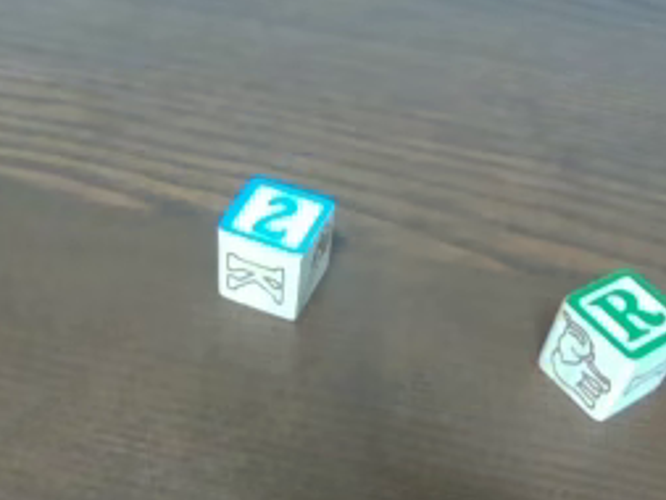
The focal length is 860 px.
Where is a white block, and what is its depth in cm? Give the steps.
Location: (280, 217)
Opposite edges: (253, 305), (292, 188)
Size in pixels = √((292 − 253)² + (305 − 188)²) = 123 px
Physical size ≈ 4.0 cm
Depth = focal length × physical size / size in pixels = 860 × 4.0 / 123 = 28.0 cm
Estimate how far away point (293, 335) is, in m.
0.280
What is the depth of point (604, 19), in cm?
42.8
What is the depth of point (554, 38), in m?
0.413
